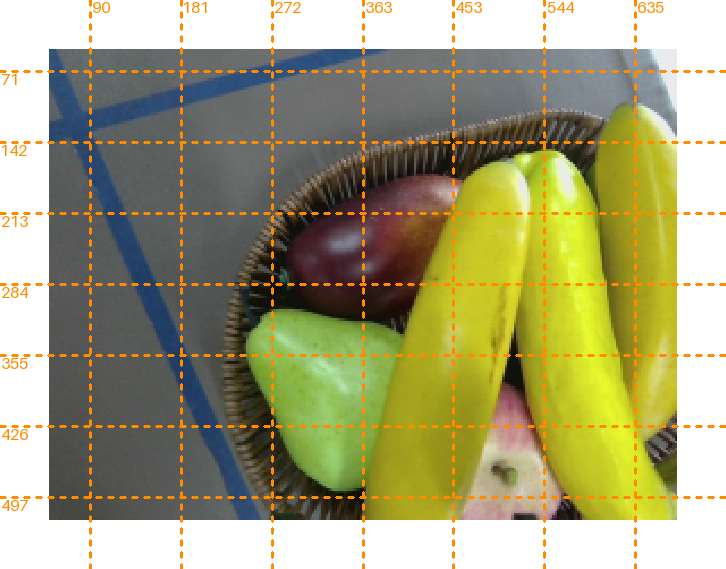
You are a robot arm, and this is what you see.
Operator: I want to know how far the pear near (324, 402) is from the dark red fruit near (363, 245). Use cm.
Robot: Around 7.0 cm, point to point.
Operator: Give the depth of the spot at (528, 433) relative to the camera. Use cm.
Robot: Maybe 20.1 cm.
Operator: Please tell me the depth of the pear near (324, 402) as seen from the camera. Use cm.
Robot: The pear near (324, 402) sits about 18.7 cm away.
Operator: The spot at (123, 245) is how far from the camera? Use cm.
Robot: Approximately 23.3 cm.
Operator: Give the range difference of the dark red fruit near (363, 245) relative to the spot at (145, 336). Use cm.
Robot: Close to -3.1 cm.
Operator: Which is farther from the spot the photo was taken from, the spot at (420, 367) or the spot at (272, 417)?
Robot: It's the spot at (272, 417).
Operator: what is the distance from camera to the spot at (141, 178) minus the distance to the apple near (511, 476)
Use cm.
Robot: The spot at (141, 178) sits 3.8 cm further back.
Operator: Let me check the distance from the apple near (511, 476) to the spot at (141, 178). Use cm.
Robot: Roughly 23.2 cm in a straight line.
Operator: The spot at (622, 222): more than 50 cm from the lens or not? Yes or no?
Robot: No
